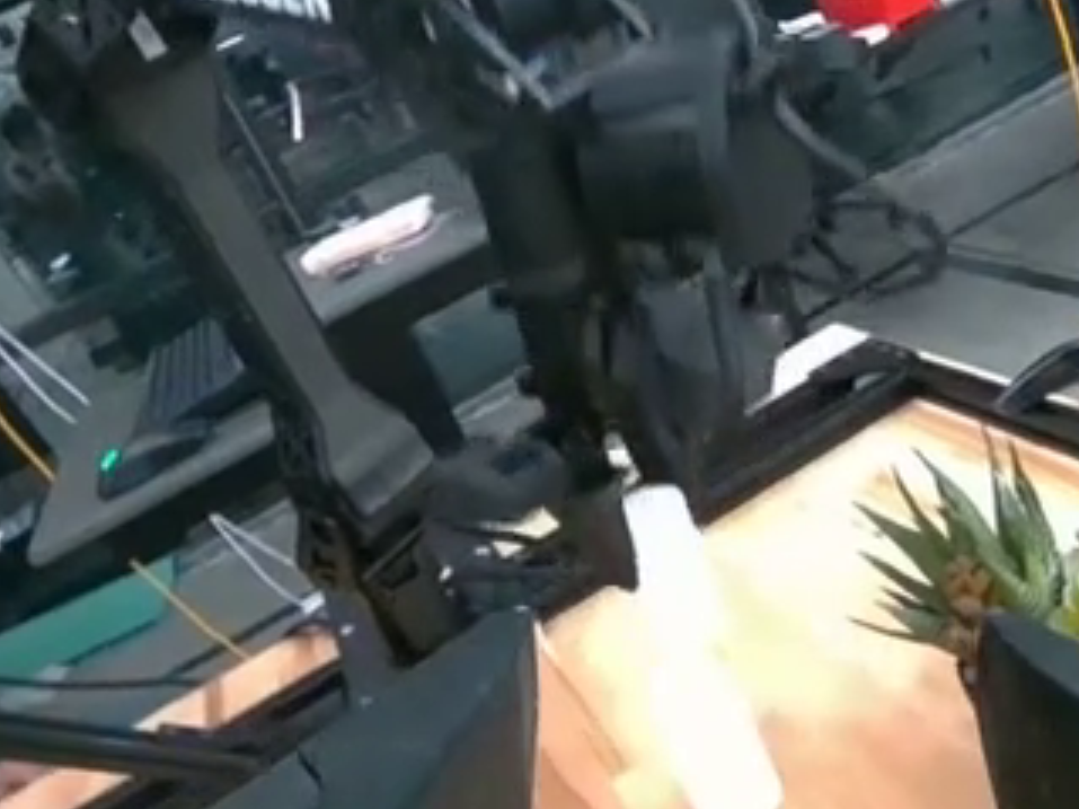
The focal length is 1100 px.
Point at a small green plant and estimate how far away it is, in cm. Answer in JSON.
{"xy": [982, 563], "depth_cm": 41.1}
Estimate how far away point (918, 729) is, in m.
0.494
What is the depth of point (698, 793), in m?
0.475
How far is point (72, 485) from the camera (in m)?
1.168
